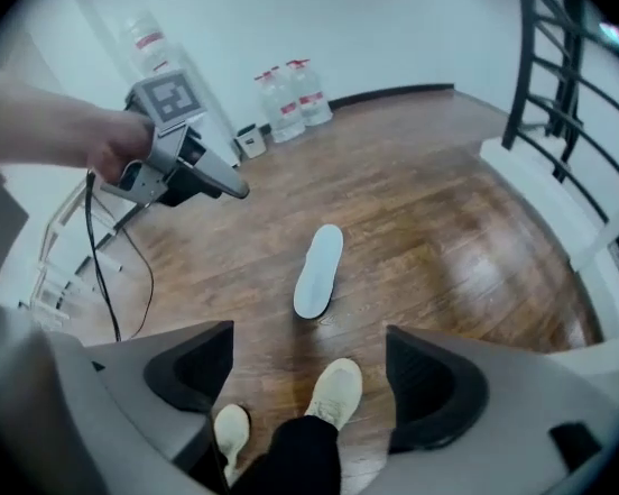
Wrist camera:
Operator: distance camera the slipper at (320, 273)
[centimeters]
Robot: 55.0 cm
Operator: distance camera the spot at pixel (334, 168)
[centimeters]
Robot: 84.5 cm
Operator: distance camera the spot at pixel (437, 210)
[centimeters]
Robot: 55.6 cm
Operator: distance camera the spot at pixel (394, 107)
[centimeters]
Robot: 115.8 cm
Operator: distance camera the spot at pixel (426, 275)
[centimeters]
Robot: 46.0 cm
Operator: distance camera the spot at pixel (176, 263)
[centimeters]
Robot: 80.5 cm
